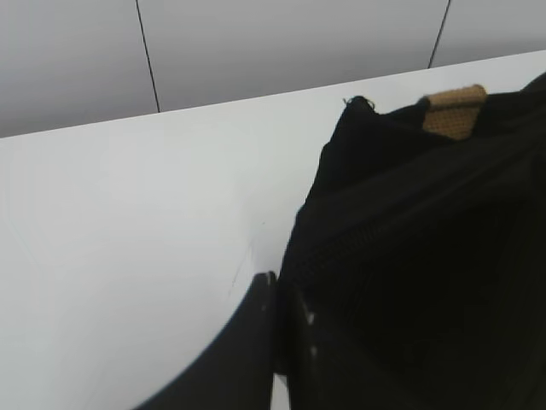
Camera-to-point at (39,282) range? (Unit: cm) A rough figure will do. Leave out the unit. 34
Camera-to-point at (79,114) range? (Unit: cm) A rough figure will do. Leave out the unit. 56
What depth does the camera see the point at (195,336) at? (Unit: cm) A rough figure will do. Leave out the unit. 30
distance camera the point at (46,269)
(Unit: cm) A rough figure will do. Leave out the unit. 34
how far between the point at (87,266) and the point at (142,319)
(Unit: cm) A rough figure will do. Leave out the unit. 7
